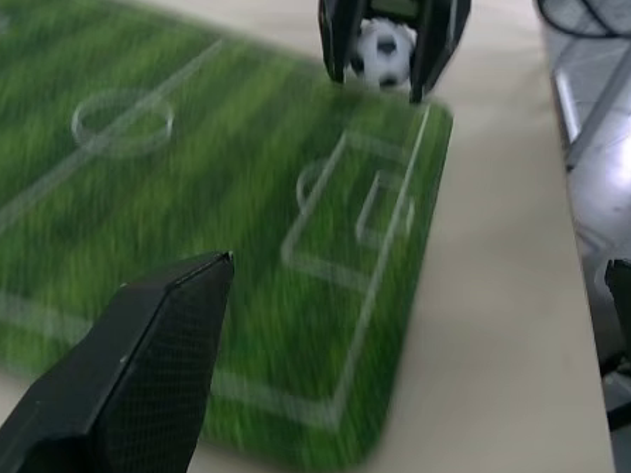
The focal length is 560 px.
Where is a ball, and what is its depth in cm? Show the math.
Position in the image: (381, 61)
Edges: (375, 85), (393, 22)
Size in pixels = √((393 − 375)² + (85 − 22)²) = 66 px
Physical size ≈ 2.8 cm
Depth = focal length × physical size ÷ size in pixels = 560 × 2.8 ÷ 66 = 23.8 cm
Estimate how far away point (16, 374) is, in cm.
13.1
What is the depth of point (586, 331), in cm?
19.1
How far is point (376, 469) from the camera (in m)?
0.14
